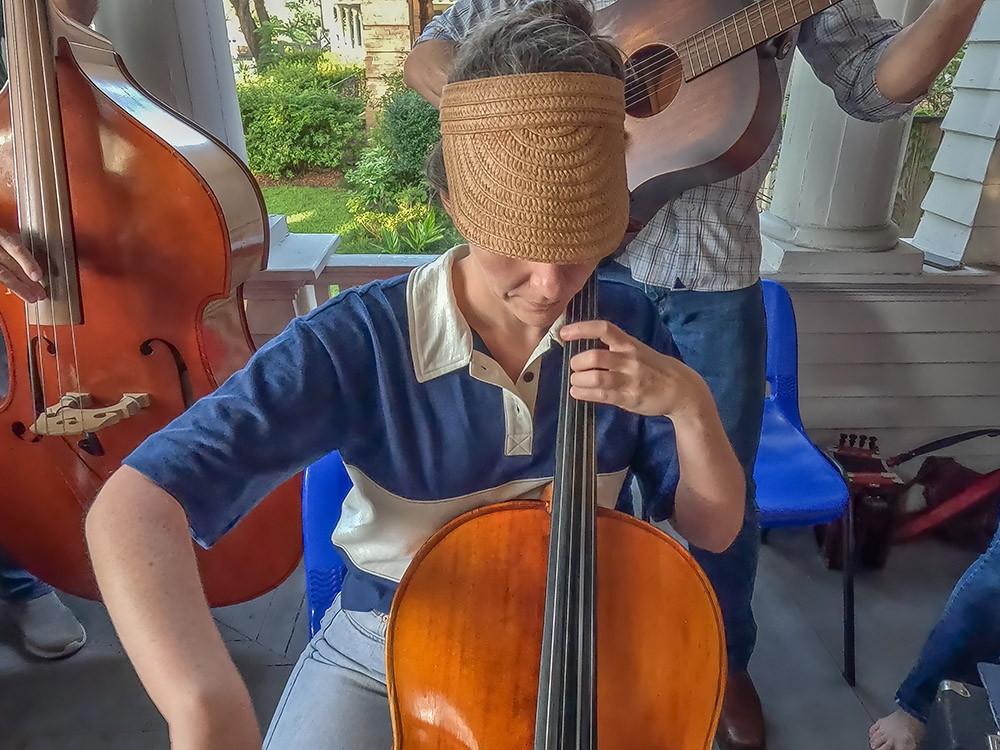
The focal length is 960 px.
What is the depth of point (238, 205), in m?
1.419
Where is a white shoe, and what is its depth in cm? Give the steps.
Pixel: (49, 627)
Edges: (15, 602), (79, 649)
Apparent size = √((79 − 15)² + (649 − 602)²) = 79 px
True size ≈ 14.6 cm
Distance from the camera = focal length × true size ÷ apparent size = 960 × 14.6 ÷ 79 = 177.4 cm
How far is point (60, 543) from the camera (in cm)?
156.3
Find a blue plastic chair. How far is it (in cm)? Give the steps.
Pixel: (798, 456)
Edges: (765, 279), (852, 684)
Apparent size = √((852 − 765)² + (684 − 279)²) = 414 px
True size ≈ 74.8 cm
Distance from the camera = focal length × true size ÷ apparent size = 960 × 74.8 ÷ 414 = 173.4 cm
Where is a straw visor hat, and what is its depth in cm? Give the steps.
Pixel: (537, 163)
Edges: (475, 81), (605, 255)
Apparent size = √((605 − 475)² + (255 − 81)²) = 217 px
True size ≈ 21.1 cm
Distance from the camera = focal length × true size ÷ apparent size = 960 × 21.1 ÷ 217 = 93.3 cm
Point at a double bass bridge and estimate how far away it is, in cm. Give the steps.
Pixel: (86, 414)
Edges: (31, 425), (148, 402)
Apparent size = √((148 − 31)² + (425 − 402)²) = 119 px
True size ≈ 17.4 cm
Distance from the camera = focal length × true size ÷ apparent size = 960 × 17.4 ÷ 119 = 140.4 cm
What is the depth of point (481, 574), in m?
1.017
